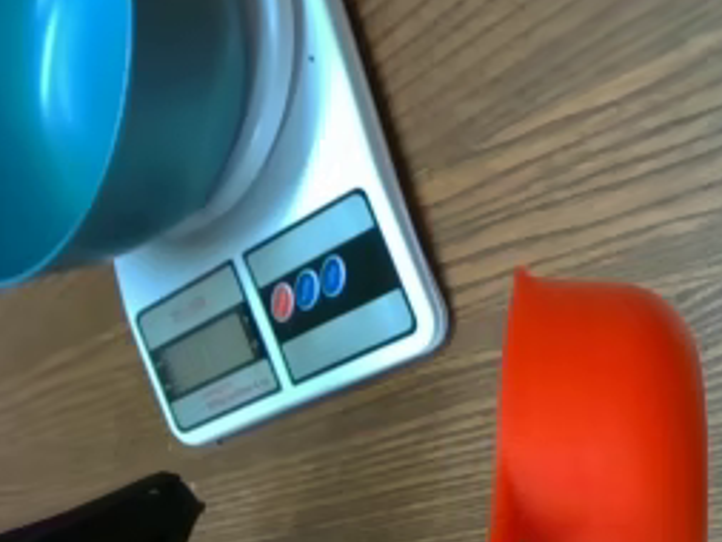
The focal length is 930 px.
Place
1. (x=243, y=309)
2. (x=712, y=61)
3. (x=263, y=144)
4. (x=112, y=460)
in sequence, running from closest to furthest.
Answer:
(x=712, y=61), (x=263, y=144), (x=243, y=309), (x=112, y=460)

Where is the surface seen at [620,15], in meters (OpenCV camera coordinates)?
(0.083, -0.082, 0.290)

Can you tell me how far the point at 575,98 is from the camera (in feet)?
0.99

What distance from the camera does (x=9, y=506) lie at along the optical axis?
0.53m

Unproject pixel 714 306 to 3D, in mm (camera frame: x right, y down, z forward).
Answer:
(107, 11, 269)

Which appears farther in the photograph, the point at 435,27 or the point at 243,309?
the point at 243,309

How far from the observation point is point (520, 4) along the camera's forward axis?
12.40 inches

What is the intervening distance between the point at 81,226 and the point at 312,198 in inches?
3.26

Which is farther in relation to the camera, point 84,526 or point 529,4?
point 529,4

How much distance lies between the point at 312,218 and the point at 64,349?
20.6cm

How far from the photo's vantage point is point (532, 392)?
12.2cm

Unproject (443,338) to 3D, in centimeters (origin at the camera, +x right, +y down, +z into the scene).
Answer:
(3.0, 2.4, 33.0)

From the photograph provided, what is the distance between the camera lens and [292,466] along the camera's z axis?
1.283 feet

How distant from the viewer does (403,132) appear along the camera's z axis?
349mm

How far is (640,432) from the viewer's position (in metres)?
0.12

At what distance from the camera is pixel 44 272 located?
321 millimetres

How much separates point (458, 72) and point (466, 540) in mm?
169

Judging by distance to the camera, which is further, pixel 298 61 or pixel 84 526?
pixel 298 61

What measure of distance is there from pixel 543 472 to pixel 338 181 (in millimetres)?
233

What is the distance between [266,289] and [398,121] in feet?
0.27

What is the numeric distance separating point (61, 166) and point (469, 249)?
18.5 centimetres

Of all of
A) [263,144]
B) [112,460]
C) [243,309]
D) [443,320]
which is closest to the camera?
[443,320]

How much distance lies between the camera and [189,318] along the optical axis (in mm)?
399
